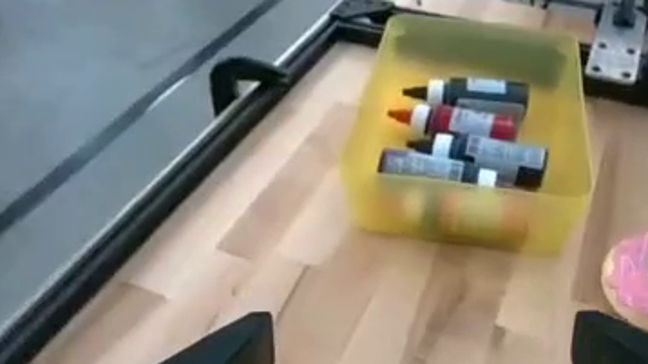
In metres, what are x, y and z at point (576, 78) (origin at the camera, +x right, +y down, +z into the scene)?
(0.227, -0.092, 0.516)

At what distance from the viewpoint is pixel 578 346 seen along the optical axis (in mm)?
101

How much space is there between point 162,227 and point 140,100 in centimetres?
188.6

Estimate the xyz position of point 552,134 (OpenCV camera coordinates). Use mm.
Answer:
(213, -44, 534)

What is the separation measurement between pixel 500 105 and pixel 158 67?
82.27 inches

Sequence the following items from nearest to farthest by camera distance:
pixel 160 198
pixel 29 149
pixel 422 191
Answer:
pixel 422 191 → pixel 160 198 → pixel 29 149

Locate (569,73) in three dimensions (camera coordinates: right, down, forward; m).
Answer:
(0.234, -0.103, 0.549)

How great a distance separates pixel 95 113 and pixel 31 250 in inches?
26.22

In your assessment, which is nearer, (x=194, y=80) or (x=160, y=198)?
(x=160, y=198)

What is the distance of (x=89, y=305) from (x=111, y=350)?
0.05 metres

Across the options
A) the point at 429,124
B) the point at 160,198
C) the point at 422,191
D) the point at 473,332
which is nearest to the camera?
the point at 473,332

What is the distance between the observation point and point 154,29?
8.775ft

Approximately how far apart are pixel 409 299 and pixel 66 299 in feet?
0.79

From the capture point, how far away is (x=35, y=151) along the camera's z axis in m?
2.06

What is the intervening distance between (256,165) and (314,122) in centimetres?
8.3

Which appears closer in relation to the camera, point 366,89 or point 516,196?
point 516,196

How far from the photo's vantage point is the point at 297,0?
9.346ft

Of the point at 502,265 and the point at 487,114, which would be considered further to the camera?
the point at 487,114

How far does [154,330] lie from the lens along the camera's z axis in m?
0.41

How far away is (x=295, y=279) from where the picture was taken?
17.19 inches

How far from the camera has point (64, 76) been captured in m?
2.42

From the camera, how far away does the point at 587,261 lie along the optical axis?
0.43 metres

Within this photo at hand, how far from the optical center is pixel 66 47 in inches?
101.93
